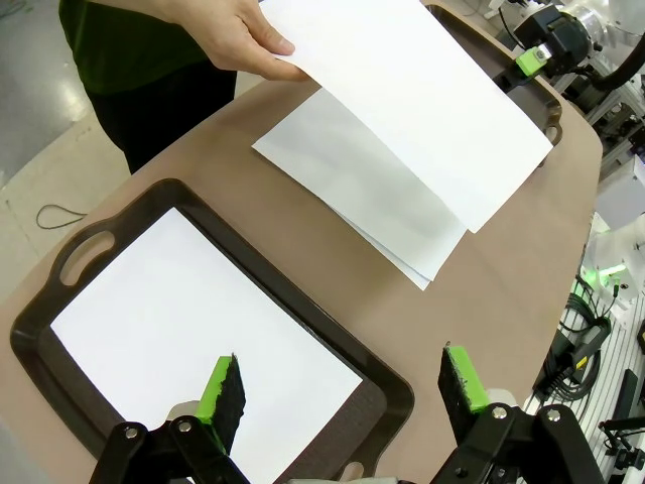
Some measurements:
the point at <108, 167> to the point at <467, 325> straight line (inches) = 59
distance between the point at <14, 235> and the point at <609, 195> (inches) = 104
farther from viewpoint the point at <177, 362> vs the point at <365, 249> = point at <365, 249>
3D dist the point at <177, 362> to the point at <506, 415> (inches) = 13
measured depth of the point at <14, 235> (inches) = 46
distance from camera to the point at <506, 415> (inches) = 3
